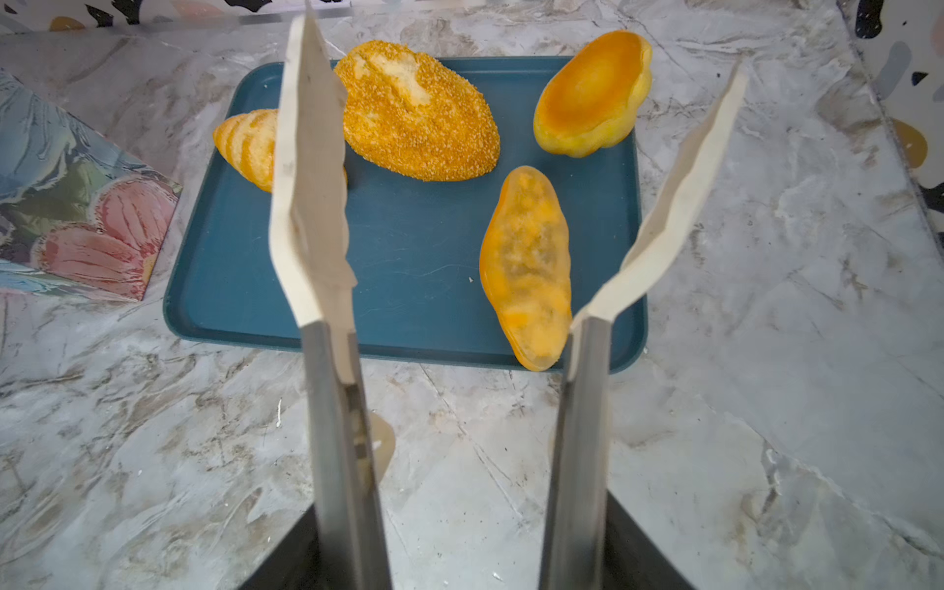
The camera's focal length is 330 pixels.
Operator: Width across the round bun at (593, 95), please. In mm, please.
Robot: 68 mm.
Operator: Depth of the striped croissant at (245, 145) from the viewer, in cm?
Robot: 26.0 cm.
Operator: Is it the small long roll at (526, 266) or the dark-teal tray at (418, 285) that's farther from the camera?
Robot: The dark-teal tray.
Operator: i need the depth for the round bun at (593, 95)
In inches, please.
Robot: 9.6 in.
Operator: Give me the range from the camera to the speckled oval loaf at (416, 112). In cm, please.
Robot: 24.9 cm.
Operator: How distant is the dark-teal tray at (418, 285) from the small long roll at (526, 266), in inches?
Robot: 3.5 in.
